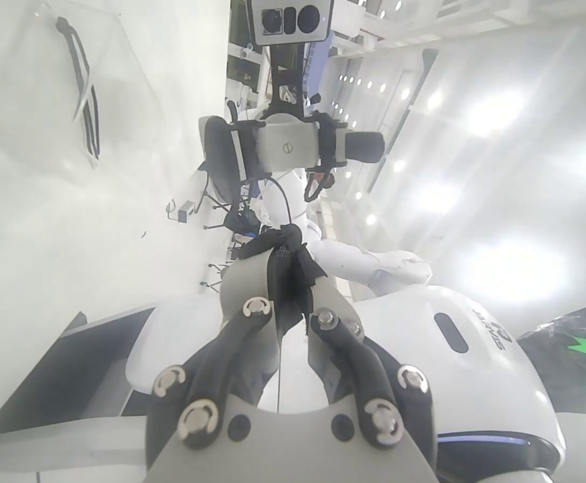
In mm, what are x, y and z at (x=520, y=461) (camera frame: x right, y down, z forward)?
(288, 279, 282)

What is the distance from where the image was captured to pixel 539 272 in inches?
138.59

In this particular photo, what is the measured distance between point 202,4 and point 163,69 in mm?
180

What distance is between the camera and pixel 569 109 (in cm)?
354.8

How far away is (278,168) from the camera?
8.79 inches

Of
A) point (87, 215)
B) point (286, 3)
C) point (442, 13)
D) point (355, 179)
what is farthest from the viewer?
point (355, 179)

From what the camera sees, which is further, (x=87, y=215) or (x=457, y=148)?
(x=457, y=148)

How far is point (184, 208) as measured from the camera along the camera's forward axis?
253.9cm

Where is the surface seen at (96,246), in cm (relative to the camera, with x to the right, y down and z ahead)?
(-19.8, 0.6, 24.7)

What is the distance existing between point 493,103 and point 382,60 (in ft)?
9.925

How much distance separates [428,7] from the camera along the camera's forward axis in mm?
4906

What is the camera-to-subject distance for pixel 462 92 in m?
4.756

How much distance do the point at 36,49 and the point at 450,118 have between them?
243.74 inches

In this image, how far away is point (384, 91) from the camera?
608.3 cm

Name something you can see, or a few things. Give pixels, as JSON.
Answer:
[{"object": "clear plastic bag", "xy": [68, 81]}]

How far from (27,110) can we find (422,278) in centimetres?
64.4

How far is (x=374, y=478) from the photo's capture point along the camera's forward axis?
0.046 metres

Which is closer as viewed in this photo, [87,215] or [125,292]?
[87,215]
